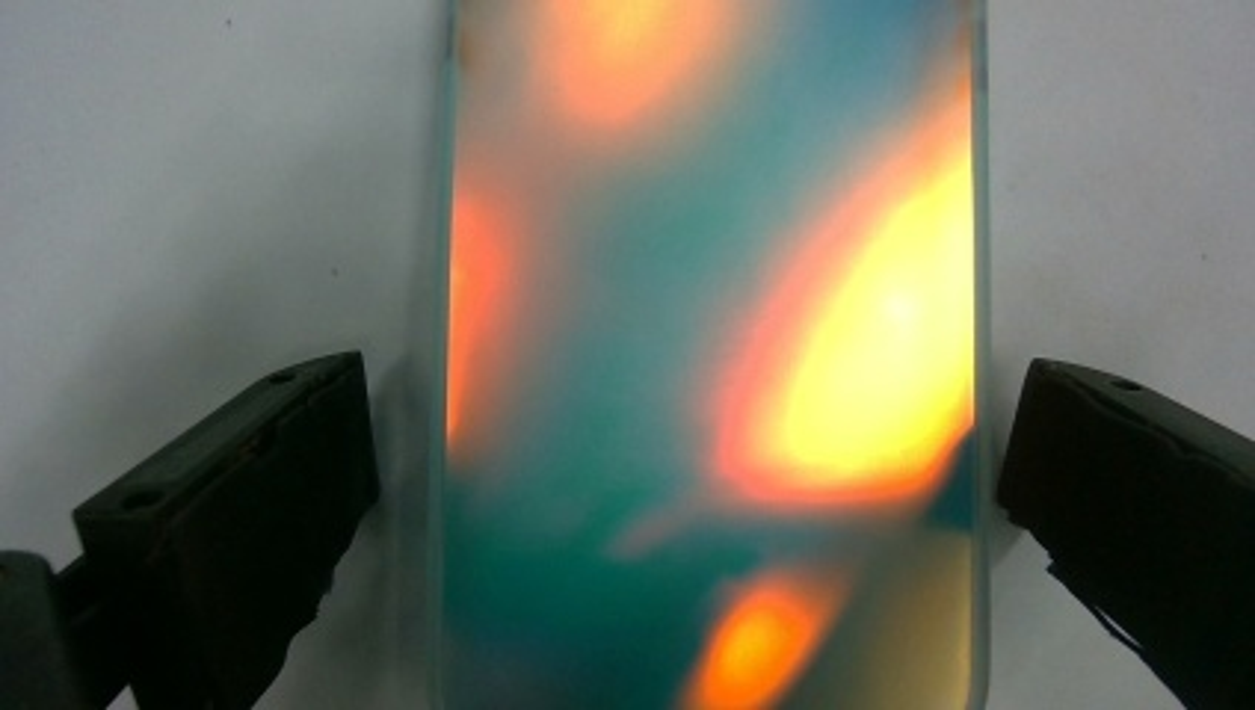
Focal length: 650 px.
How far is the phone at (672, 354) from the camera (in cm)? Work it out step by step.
Real span ≈ 7.8 cm
Edges: (448, 354), (975, 354)
Span in the image = 975 - 448 = 527 px
Distance = focal length × real span / span in the image = 650 × 7.8 / 527 = 9.6 cm
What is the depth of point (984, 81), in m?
0.10
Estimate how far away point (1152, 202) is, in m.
0.10
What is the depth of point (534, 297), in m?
0.10
